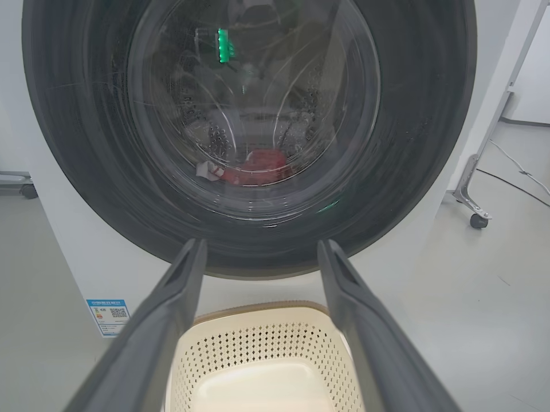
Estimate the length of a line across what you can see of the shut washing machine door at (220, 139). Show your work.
Real span ≈ 44.0 cm
Edges: (46, 139), (451, 139)
Apparent span = 451 - 46 = 405 px
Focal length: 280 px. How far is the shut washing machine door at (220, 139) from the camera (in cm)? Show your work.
Distance = focal length * real span / apparent span = 280 * 44.0 / 405 = 30.4 cm
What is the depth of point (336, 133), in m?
0.381
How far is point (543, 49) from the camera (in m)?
2.036
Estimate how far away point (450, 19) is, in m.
0.249
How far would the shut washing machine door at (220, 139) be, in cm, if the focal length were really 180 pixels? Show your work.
Distance = focal length * real span / apparent span = 180 * 44.0 / 405 = 19.6 cm
